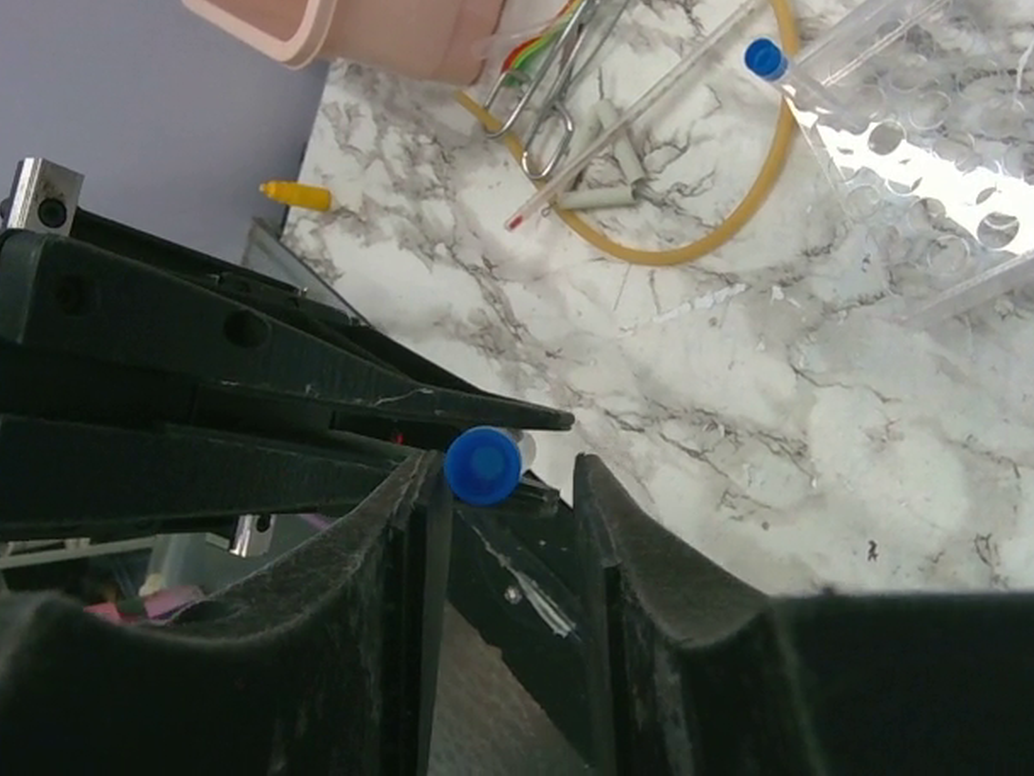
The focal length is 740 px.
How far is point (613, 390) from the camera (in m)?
0.443
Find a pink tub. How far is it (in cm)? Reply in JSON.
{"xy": [395, 14], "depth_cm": 44.2}
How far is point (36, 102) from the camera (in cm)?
58.3
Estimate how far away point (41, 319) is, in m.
0.134
